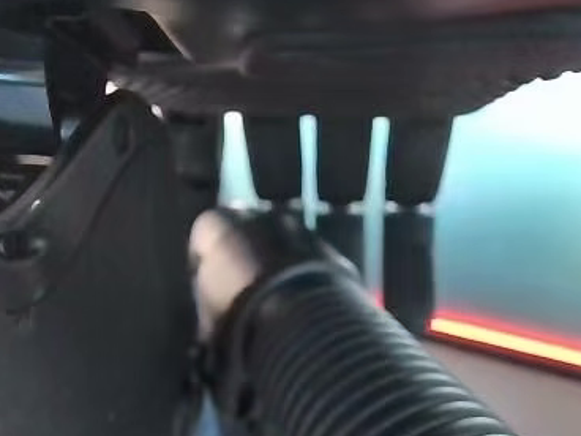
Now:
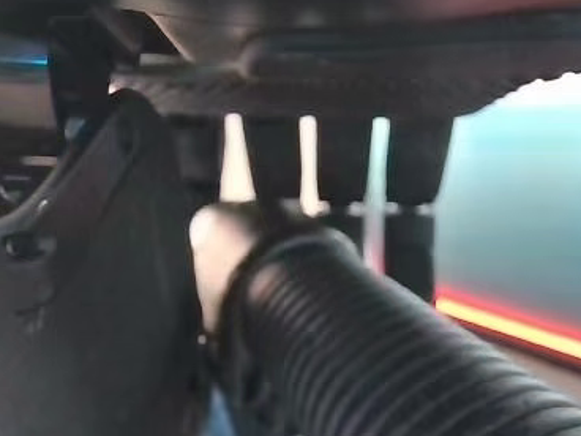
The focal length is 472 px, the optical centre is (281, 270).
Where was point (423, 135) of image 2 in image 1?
on the gripper
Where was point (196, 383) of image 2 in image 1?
on the gripper
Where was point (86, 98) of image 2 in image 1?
on the gripper
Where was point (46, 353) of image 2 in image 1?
on the gripper
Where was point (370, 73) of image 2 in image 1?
on the gripper
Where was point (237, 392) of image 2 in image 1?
on the gripper
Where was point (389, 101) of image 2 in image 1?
on the gripper
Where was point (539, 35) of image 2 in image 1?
on the gripper
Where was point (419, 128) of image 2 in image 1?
on the gripper
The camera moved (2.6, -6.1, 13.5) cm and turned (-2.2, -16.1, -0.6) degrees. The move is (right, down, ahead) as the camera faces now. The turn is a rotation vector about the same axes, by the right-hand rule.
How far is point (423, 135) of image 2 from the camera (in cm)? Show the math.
Same point in image 1: it moves with the camera, so can't triangulate
Depth by eye ≈ 11.1 cm
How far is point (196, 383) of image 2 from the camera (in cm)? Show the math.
Same point in image 1: it moves with the camera, so can't triangulate
Depth by eye ≈ 9.0 cm
